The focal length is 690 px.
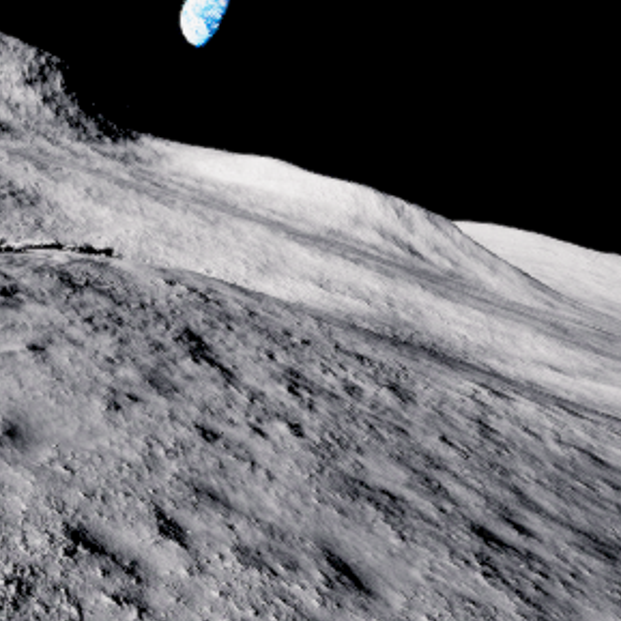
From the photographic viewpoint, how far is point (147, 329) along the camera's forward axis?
15.5 metres

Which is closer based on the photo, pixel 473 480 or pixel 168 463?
pixel 168 463

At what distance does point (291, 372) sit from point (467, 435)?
3989 millimetres

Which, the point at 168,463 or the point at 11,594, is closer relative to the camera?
the point at 11,594

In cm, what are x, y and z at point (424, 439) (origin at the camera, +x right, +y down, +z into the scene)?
(213, 255, 1374)

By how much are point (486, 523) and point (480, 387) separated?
487 inches

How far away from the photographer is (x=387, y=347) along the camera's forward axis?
2520cm

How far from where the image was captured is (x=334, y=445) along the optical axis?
11.4 m

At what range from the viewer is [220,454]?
9310 millimetres

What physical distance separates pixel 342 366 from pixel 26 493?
12612 mm

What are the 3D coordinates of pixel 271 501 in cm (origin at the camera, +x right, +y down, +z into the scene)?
(-50, 237, 834)

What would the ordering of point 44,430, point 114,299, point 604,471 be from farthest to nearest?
point 114,299 → point 604,471 → point 44,430

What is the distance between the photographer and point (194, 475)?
8.30m

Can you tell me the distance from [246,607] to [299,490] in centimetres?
312

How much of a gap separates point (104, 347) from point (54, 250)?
15.9 meters

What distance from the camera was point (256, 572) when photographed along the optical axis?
655cm

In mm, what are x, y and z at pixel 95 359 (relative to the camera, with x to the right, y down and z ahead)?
(-3841, 898, 11781)

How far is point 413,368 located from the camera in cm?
2186

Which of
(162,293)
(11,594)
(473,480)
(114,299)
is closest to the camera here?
(11,594)

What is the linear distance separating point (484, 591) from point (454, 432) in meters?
7.26

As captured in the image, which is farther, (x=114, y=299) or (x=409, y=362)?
(x=409, y=362)

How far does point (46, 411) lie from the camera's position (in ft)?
28.6

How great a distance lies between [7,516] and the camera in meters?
5.92
